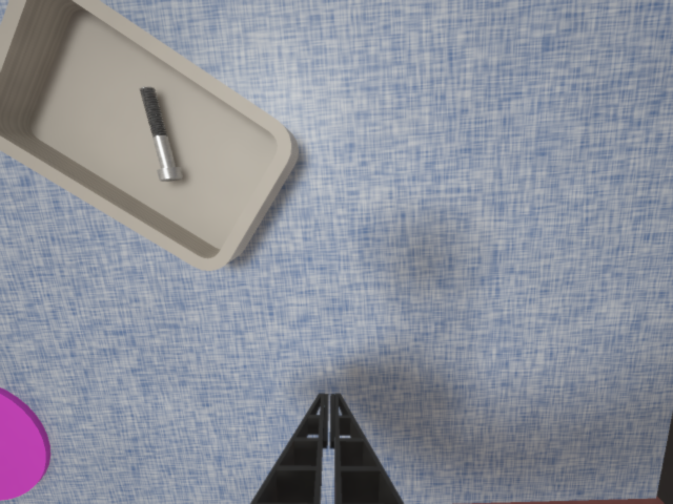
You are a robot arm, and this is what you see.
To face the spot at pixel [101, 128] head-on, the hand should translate 13.1 cm to the left and 13.7 cm up.
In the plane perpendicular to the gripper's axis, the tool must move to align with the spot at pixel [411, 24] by 4.4 cm to the right and 18.9 cm up.
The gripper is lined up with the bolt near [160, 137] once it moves 9.2 cm to the left and 13.1 cm up.
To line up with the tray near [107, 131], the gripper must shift left.
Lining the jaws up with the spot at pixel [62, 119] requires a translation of 15.3 cm to the left and 14.2 cm up.
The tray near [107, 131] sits 18.3 cm from the camera.
